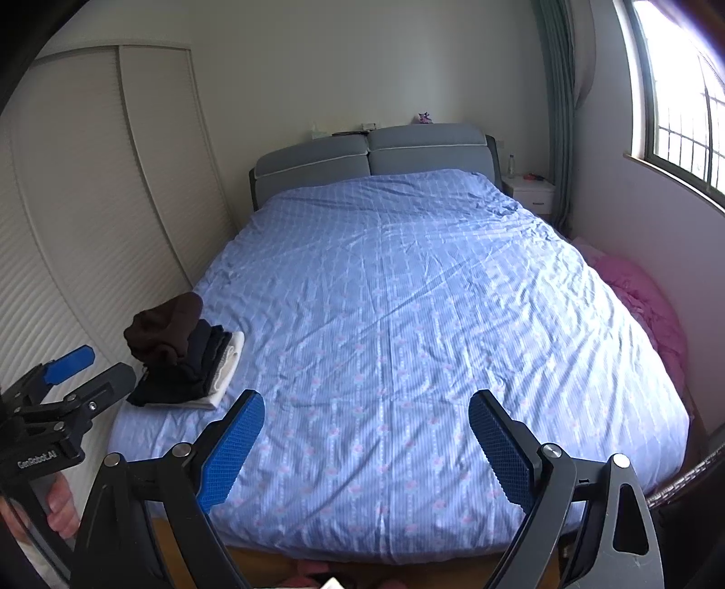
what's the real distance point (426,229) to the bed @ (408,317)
0.584 m
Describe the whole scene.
This is a bedroom with a big bed covered by a light blue patterned sheet, with a grey padded headboard against a pale wall. A pale wardrobe with ridged doors stands on the left, and a barred window, a curtain and a small white nightstand are on the right. Black gripper fingers with blue pads reach in from the bottom, and part of another gripper and a hand show at the left edge.
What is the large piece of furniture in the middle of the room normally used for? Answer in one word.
Sleeping
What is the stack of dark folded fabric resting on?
The dark folded fabric is on top of a white folded cloth at the left side of the bed.
